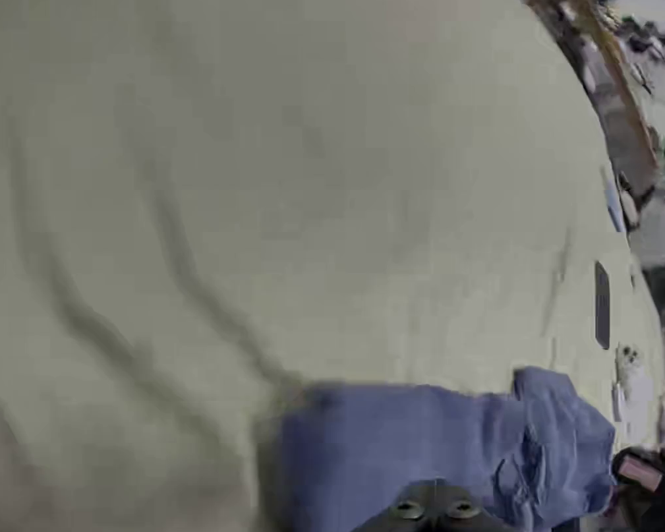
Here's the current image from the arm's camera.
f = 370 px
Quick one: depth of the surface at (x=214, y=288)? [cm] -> Its depth is about 16.8 centimeters.
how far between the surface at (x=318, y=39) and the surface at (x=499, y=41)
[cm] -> Around 43.1 centimeters.
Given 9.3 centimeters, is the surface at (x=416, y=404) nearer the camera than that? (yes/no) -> no
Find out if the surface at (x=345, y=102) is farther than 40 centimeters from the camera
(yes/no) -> no
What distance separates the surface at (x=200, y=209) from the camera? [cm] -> Its depth is about 17.1 centimeters.
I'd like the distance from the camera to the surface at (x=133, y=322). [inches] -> Maybe 5.6 inches.
